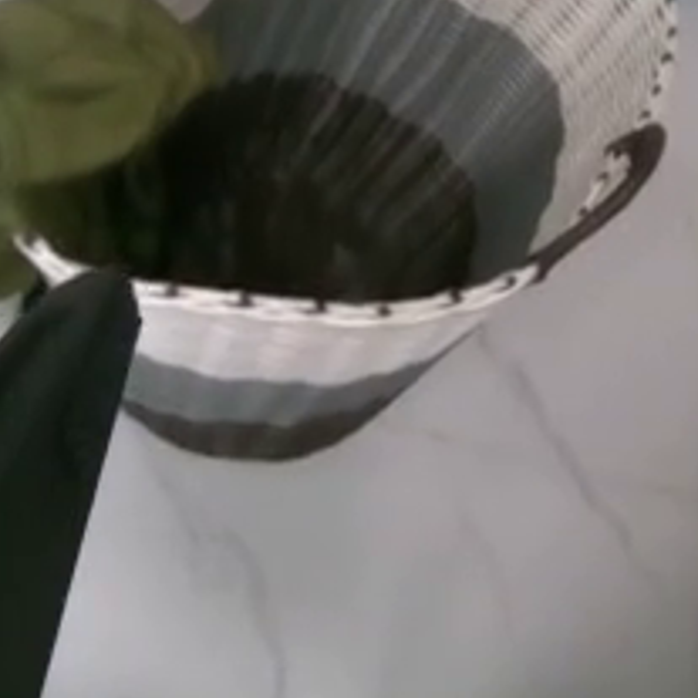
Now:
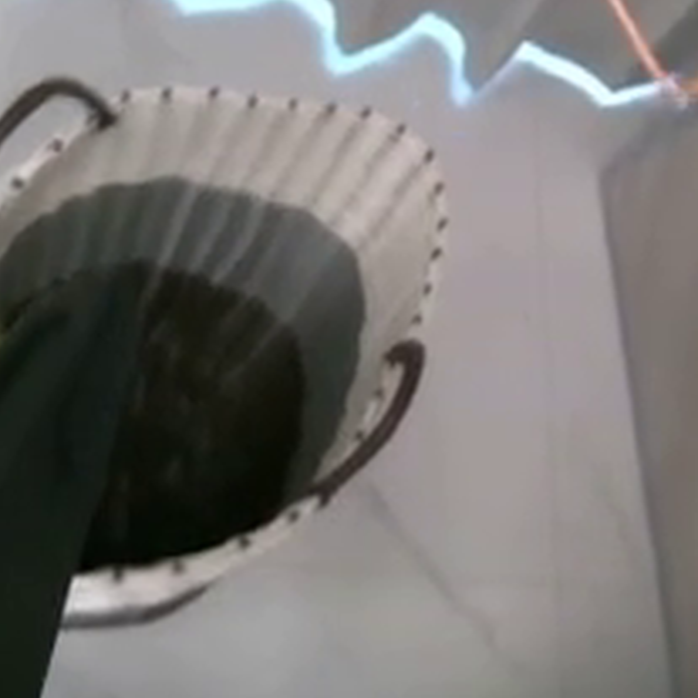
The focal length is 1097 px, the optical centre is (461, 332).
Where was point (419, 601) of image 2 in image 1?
[556, 493]
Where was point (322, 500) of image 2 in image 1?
[538, 269]
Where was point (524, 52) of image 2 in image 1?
out of view
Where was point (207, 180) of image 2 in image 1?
out of view
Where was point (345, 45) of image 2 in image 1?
out of view
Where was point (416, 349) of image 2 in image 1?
[652, 136]
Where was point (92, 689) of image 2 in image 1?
[211, 522]
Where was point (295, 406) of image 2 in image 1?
[462, 256]
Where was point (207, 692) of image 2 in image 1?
[331, 546]
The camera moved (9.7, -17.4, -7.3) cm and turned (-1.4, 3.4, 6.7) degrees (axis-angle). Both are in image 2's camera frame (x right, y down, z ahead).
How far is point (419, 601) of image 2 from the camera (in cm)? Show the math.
Same point in image 1: (556, 493)
Lens distortion: small
Corrected for the turn = (556, 493) rotated by (1.4, -3.4, -6.7) degrees = (507, 457)
Shift in y = 457 - 601 = -144 px
Pixels from centre = 457 - 332 = 125 px
Depth = (focal length · move down - pixels from centre · move ahead) / shift = (1097 · (-17.4) - 125 · (-7.3)) / (-144) = (-19087.8 - (-912.5)) / (-144) = -18175.3 / (-144) = 126.2 cm
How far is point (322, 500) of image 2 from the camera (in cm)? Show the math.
Same point in image 1: (538, 269)
Lens distortion: small
Corrected for the turn = (538, 269) rotated by (1.4, -3.4, -6.7) degrees = (464, 238)
Shift in y = 238 - 500 = -262 px
Pixels from centre = 238 - 332 = -94 px
Depth = (focal length · move down - pixels from centre · move ahead) / shift = (1097 · (-17.4) - (-94) · (-7.3)) / (-262) = (-19087.8 - 686.2) / (-262) = -19774 / (-262) = 75.5 cm
